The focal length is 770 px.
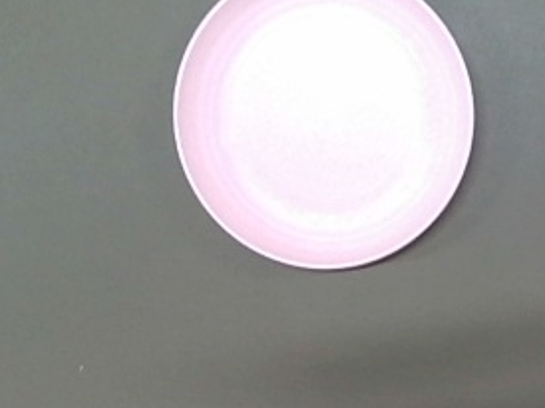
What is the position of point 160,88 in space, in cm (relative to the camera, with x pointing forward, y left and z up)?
(55.8, 7.4, 7.7)

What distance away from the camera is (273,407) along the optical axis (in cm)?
55.5

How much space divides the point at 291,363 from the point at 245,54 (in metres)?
0.214

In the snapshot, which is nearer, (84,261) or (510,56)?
(510,56)

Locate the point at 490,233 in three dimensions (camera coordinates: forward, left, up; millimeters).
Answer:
(511, -148, -20)

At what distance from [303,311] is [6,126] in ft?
0.802

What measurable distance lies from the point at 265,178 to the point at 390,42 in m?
0.122

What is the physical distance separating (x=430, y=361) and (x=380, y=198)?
12.0 centimetres

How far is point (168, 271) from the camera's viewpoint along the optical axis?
1.858ft

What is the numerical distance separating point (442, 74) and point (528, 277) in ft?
0.486

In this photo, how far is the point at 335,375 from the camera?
542 mm

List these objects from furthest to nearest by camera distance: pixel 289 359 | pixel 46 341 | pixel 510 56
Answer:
pixel 46 341 > pixel 289 359 > pixel 510 56

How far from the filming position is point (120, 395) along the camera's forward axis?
582 mm

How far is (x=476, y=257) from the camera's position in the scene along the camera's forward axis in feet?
1.686

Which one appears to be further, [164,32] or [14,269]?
[14,269]

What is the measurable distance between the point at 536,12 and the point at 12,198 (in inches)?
15.16

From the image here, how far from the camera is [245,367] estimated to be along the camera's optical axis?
557mm

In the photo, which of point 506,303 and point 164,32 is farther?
point 164,32

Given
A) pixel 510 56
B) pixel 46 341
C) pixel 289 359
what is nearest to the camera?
pixel 510 56

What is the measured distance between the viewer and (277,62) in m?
0.529

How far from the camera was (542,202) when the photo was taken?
0.501 metres

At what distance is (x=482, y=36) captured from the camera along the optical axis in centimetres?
50.5

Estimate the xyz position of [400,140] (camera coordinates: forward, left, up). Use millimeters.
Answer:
(512, -86, 42)
